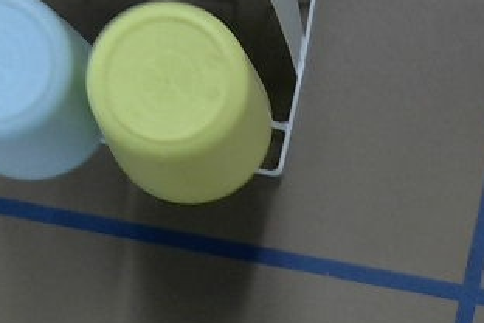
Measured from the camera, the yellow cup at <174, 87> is 25.2 cm away.
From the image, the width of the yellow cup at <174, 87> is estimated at 5.9 cm.
